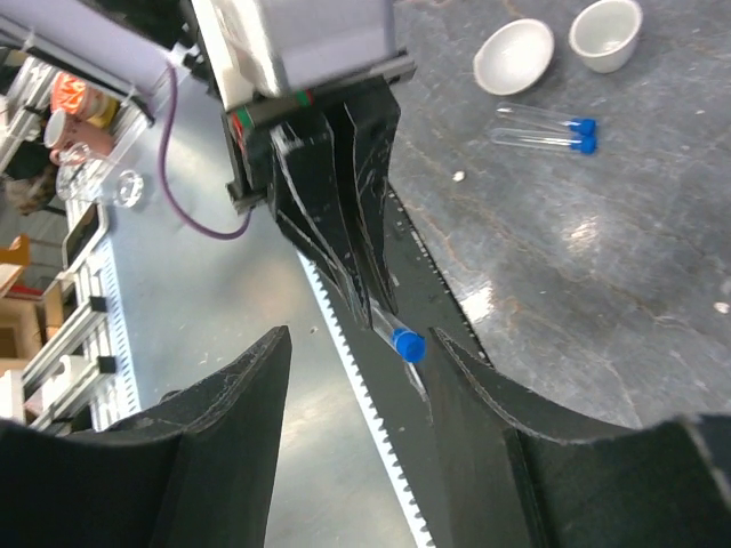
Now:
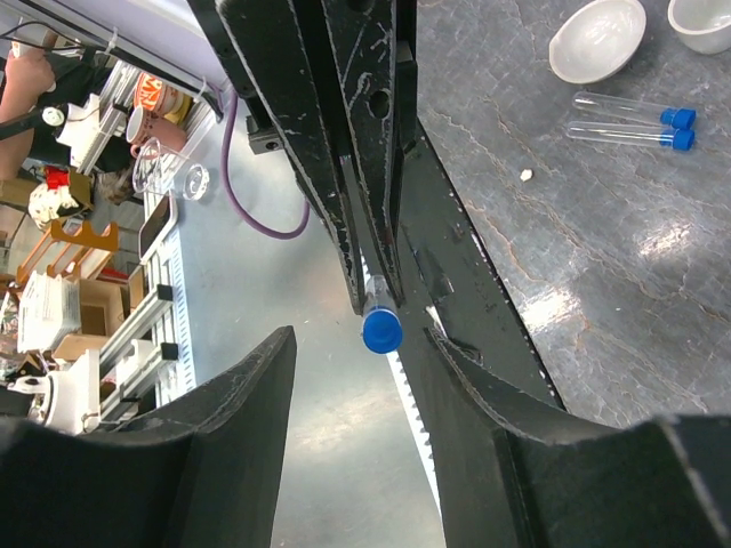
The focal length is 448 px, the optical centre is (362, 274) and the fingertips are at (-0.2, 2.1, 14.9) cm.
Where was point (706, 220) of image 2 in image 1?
[608, 213]
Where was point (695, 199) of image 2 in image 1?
[599, 195]
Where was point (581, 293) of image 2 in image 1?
[512, 280]
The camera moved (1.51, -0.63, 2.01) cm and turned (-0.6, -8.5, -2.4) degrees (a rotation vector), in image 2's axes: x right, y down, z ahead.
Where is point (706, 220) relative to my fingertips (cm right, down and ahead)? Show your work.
Same point in image 1: (608, 213)
Lens distortion: small
Without the rotation = (608, 213) rotated by (0.6, 8.5, 2.4) degrees = (706, 215)
Parallax in y = 215 - 220 = -5 px, too small to triangulate
Depth by eye ~ 27.7 cm
Right of the camera ~ 21.6 cm
Down from the camera ~ -3.4 cm
From the fingertips = (right, down, depth) - fingertips = (21.6, -3.4, 27.7) - (-0.2, 2.1, 14.9) = (21.8, -5.5, 12.8) cm
Would the fingertips close on that exact spot? no
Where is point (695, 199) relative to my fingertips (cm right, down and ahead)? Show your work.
Same point in image 1: (599, 195)
Lens distortion: small
Without the rotation = (599, 195) rotated by (0.6, 8.5, 2.4) degrees = (696, 195)
Parallax in y = 195 - 199 = -4 px, too small to triangulate
Depth by eye ~ 28.3 cm
Right of the camera ~ 21.3 cm
Down from the camera ~ -4.9 cm
From the fingertips = (right, down, depth) - fingertips = (21.3, -4.9, 28.3) - (-0.2, 2.1, 14.9) = (21.5, -7.0, 13.4) cm
Would the fingertips close on that exact spot? no
